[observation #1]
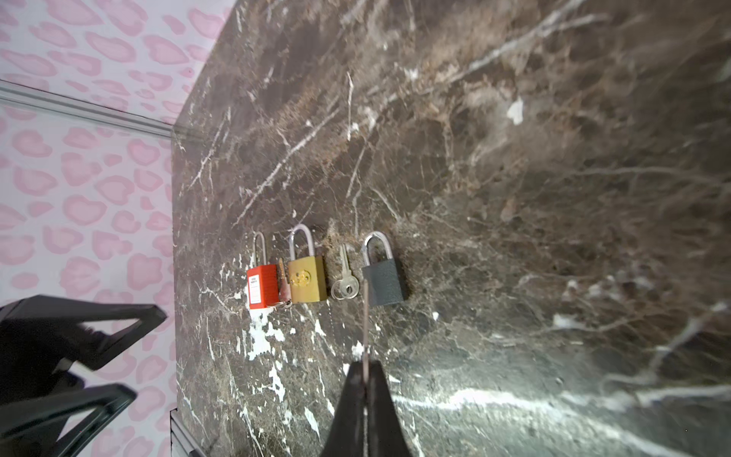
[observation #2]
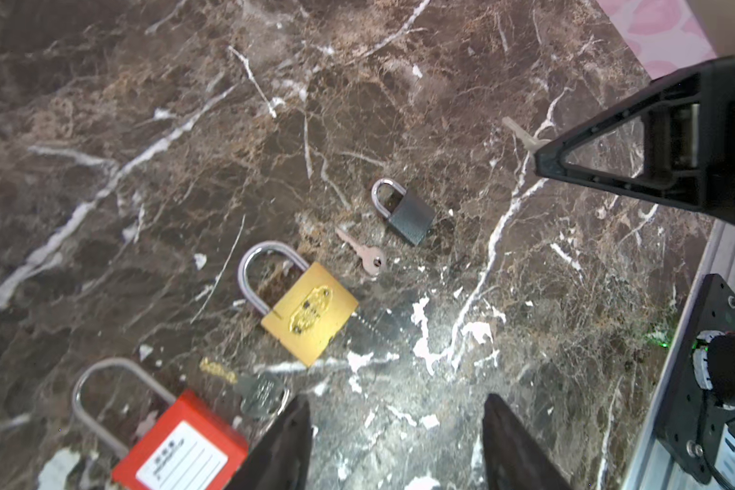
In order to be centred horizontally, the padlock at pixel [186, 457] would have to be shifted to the right.
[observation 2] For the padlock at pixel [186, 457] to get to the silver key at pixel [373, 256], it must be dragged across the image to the right.
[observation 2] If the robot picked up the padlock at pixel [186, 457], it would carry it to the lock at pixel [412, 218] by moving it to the right in the frame.
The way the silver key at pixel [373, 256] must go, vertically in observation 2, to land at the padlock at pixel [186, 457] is down.
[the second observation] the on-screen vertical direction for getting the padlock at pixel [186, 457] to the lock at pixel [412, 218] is up
